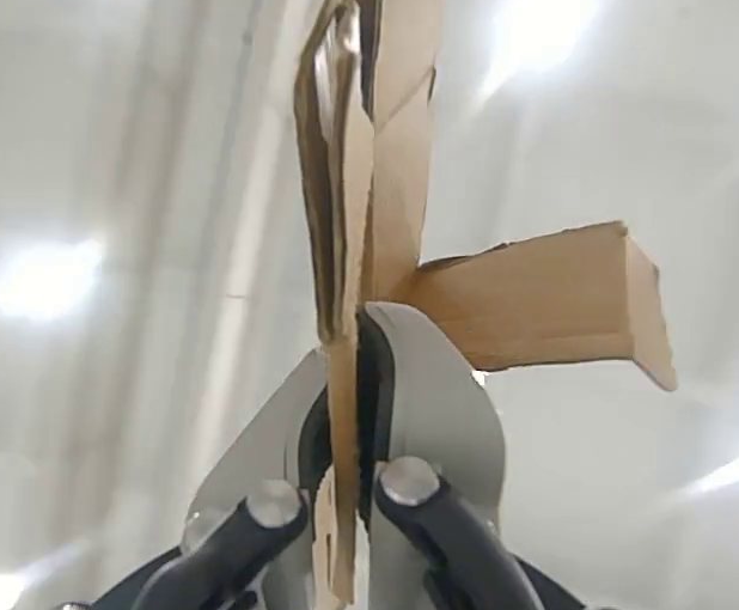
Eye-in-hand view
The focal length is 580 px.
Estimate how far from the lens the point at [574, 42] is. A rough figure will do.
Around 331cm.
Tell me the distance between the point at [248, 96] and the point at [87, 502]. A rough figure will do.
Roughly 283cm in a straight line.
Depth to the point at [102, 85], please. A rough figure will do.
Approximately 333cm.
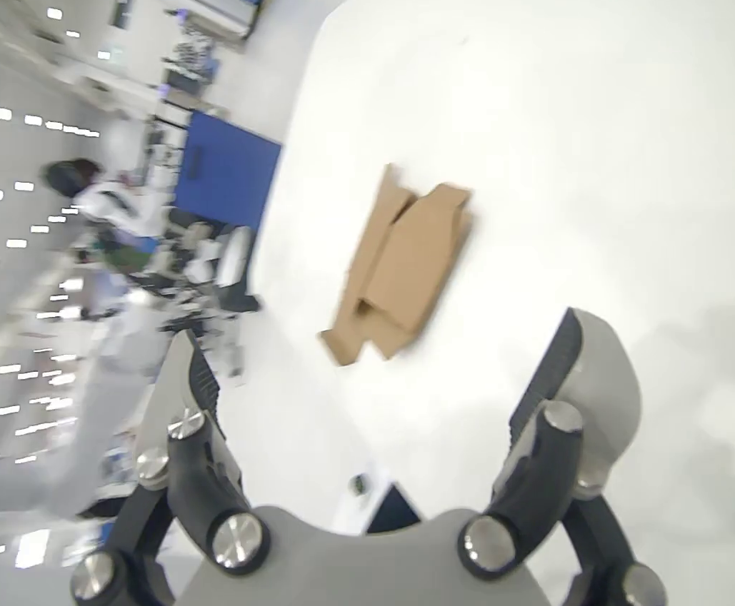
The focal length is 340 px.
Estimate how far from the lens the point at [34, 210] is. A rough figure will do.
Around 506cm.
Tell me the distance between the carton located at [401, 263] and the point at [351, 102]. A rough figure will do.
Roughly 33cm in a straight line.
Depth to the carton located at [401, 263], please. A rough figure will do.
Approximately 33cm.
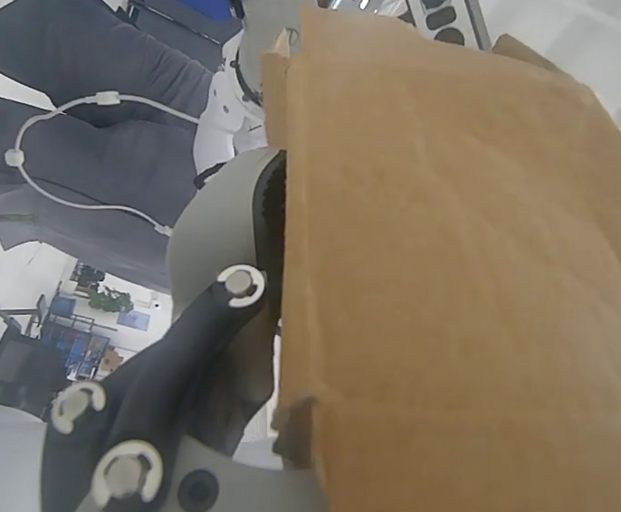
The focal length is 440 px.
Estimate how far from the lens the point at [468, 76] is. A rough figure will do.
Around 10cm.
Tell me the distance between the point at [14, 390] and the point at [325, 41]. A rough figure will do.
Roughly 322cm in a straight line.
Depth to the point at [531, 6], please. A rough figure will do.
Approximately 581cm.
